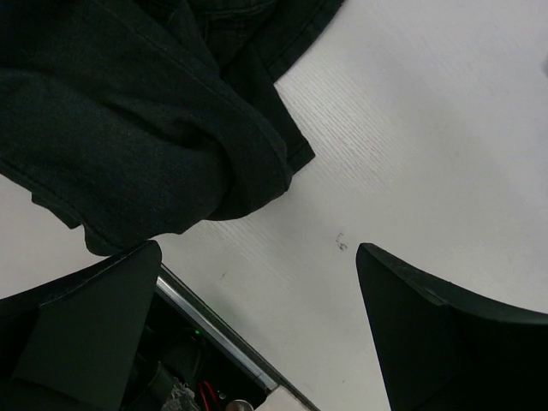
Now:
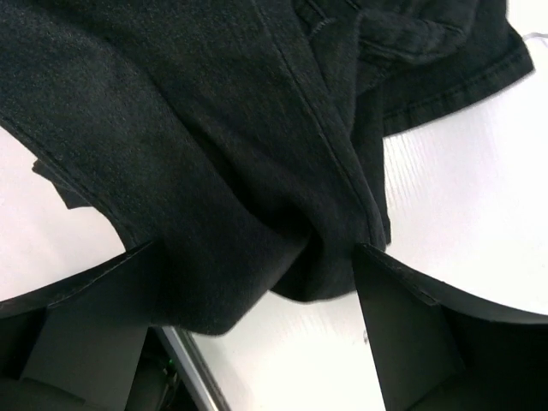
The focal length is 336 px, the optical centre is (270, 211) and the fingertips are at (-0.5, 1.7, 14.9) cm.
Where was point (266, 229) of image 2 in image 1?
[185, 151]
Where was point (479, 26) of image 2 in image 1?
out of view
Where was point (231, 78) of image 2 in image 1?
[126, 69]
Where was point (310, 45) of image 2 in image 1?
[163, 26]
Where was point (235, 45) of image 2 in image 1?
[118, 47]
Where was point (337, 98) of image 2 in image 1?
[195, 51]
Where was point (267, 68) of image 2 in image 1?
[142, 51]
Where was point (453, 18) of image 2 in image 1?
out of view
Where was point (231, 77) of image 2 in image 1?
[125, 69]
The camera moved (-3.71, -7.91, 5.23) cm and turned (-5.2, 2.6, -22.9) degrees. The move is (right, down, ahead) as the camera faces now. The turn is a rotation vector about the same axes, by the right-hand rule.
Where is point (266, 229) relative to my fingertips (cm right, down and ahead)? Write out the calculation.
Match in image 1: (185, 151)
Lens distortion: small
Corrected for the turn = (185, 151) rotated by (5.2, -2.6, 22.9) degrees = (204, 86)
Parallax in y = 86 - 229 = -143 px
Pixels from centre = 86 - 211 = -125 px
Depth = (focal length * move down - pixels from centre * move ahead) / parallax = (336 * (-7.91) - (-125) * 5.23) / (-143) = (-2657.76 - (-653.75)) / (-143) = -2004.01 / (-143) = 14.0 cm
Right of the camera = (x - centre x) * depth / focal length = (266 - 270) * 14.0 / 336 = -0.2 cm
Down from the camera = (y - centre y) * depth / focal length = (229 - 211) * 14.0 / 336 = 0.8 cm
Offset = (right, down, depth) - fingertips = (-0.2, 0.8, 14.0) - (-0.5, 1.7, 14.9) = (0.3, -0.9, -0.9) cm
Is that point where the fingertips would close? maybe
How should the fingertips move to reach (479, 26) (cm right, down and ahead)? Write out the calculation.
Match in image 1: out of view, so can't triangulate
Estimated depth ~ 19.9 cm
Right of the camera ~ 12.6 cm
Down from the camera ~ -11.1 cm
Offset = (right, down, depth) - fingertips = (12.6, -11.1, 19.9) - (-0.5, 1.7, 14.9) = (13.1, -12.8, 5.0) cm
Is that point where the fingertips would close? no
